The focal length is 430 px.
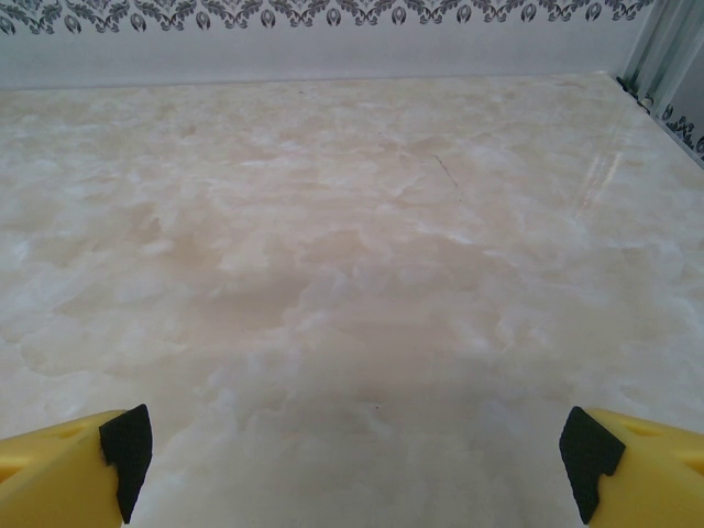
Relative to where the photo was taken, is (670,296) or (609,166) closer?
(670,296)

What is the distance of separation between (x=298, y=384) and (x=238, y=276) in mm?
75

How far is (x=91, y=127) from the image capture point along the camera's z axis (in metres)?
0.346

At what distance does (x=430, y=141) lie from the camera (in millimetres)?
326

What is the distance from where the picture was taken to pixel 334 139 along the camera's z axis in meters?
0.330

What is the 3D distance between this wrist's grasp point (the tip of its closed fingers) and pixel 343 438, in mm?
88

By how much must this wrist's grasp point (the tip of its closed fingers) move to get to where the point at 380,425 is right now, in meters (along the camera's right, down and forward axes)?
(0.011, 0.029, 0.085)

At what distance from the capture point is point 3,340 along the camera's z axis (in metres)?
0.208

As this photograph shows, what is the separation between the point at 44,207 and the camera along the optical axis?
0.277m

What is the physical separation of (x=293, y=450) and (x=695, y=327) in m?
0.199

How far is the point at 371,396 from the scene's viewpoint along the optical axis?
187 mm

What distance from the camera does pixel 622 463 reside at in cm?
7.4

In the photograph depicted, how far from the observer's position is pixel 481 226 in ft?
0.854

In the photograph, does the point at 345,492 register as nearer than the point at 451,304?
Yes

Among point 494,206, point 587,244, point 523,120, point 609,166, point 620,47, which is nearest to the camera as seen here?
point 587,244

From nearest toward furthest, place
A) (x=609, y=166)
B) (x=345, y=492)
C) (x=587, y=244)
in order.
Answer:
(x=345, y=492) → (x=587, y=244) → (x=609, y=166)

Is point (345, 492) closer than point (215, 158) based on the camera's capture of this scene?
Yes

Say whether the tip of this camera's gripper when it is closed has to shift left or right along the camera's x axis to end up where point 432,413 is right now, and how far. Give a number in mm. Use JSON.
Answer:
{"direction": "right", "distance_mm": 33}

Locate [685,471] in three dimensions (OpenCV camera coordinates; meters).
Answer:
(0.049, 0.030, 0.064)

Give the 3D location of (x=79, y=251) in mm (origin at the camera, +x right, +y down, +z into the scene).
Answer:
(-158, -10, 249)

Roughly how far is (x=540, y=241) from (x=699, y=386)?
0.334 feet

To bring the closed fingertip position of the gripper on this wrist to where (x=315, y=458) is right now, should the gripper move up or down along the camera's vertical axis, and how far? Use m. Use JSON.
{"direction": "down", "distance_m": 0.039}

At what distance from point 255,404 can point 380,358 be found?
0.059m

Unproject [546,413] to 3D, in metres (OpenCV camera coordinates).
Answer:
(0.081, 0.061, 0.180)

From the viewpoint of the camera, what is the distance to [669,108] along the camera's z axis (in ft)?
1.281

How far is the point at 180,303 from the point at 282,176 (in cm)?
11.7

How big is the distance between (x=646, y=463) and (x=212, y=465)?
149mm
